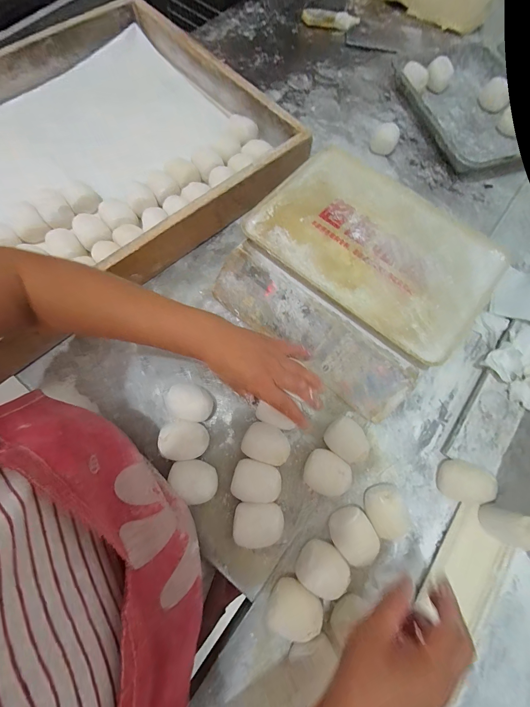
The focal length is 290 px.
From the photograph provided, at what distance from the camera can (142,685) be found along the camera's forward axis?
0.684 feet

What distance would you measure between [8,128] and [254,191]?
54.8cm

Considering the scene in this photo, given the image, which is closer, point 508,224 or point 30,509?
point 30,509

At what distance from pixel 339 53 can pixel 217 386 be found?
89.9cm

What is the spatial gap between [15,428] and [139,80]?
0.773m

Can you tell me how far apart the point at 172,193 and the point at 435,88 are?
2.230 feet

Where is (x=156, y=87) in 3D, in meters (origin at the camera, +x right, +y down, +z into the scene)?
(-0.240, -0.588, 0.639)

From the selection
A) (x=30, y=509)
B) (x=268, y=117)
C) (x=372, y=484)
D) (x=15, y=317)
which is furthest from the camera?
(x=268, y=117)

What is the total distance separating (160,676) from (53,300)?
33.2 centimetres

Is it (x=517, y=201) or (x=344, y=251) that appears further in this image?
(x=517, y=201)

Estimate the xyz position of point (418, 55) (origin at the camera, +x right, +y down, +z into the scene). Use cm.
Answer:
(34.8, -67.7, 65.9)

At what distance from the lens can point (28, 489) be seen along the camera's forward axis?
0.681ft

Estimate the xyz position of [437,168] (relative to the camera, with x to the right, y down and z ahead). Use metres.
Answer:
(0.362, -0.387, 0.606)

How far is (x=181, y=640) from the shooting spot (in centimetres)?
26.9

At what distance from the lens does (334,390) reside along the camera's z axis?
44.0cm

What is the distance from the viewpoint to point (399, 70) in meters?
0.623

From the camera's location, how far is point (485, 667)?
35.3 centimetres

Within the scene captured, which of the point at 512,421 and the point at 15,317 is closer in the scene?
the point at 15,317

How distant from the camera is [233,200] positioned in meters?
0.494

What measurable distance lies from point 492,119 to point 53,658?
1.082 m

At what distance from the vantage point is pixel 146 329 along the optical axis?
0.320 m

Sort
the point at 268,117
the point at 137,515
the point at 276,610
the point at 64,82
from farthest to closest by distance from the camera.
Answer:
1. the point at 64,82
2. the point at 268,117
3. the point at 276,610
4. the point at 137,515

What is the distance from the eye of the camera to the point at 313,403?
1.181ft
